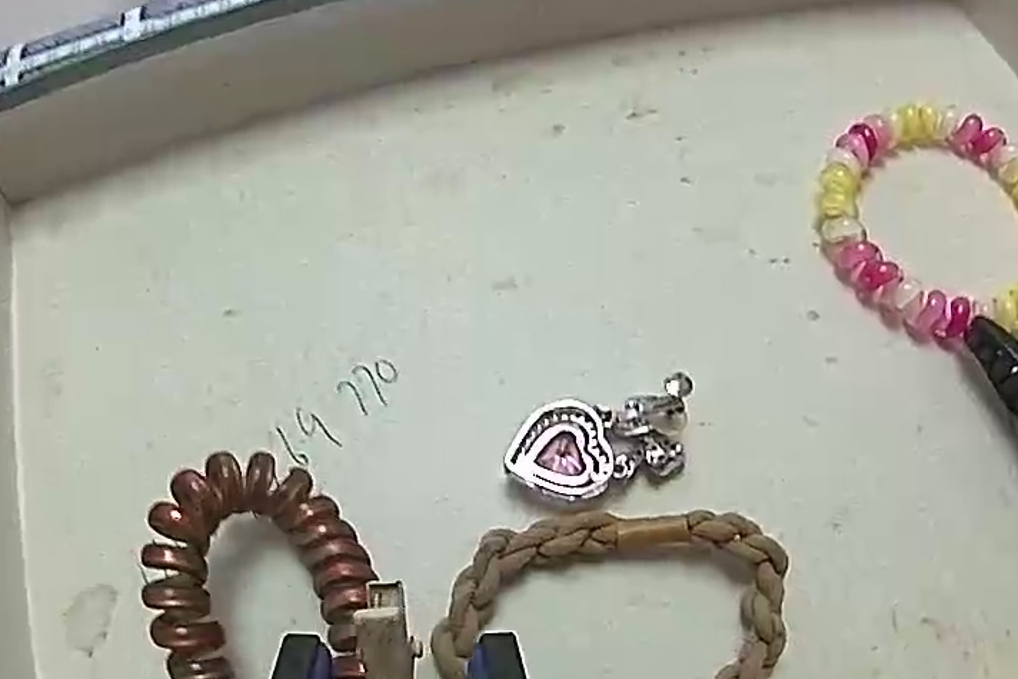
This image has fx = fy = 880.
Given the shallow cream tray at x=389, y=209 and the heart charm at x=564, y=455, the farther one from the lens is the shallow cream tray.
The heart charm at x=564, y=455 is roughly 19 mm across.
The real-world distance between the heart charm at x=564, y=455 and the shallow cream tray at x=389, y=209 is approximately 70 mm.
